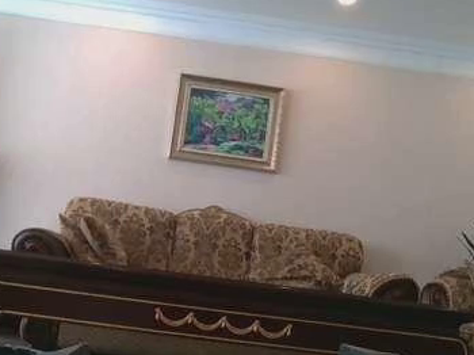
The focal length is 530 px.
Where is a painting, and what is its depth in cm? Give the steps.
Location: (226, 121)
Endpoints: (175, 116), (279, 130)
Apparent size = sqrt((279 - 175)**2 + (130 - 116)**2) = 105 px
Physical size ~ 77.6 cm
Distance from the camera = focal length * physical size / apparent size = 530 * 77.6 / 105 = 391.7 cm
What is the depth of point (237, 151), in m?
3.945
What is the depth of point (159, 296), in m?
1.751
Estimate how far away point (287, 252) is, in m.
3.491
